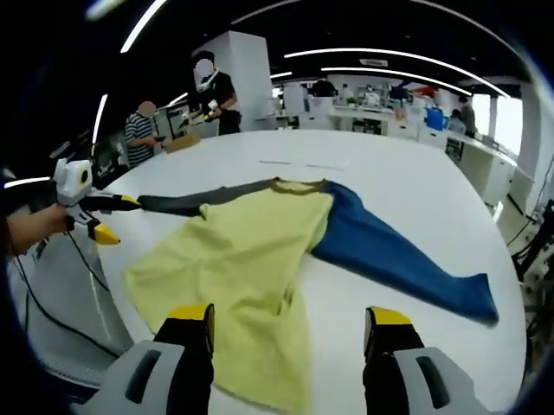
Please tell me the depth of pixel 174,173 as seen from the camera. 27.2 inches
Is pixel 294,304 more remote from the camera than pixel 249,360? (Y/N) Y
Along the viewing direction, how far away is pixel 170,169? 30.6 inches
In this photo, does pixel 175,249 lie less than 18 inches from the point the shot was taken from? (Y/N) Y
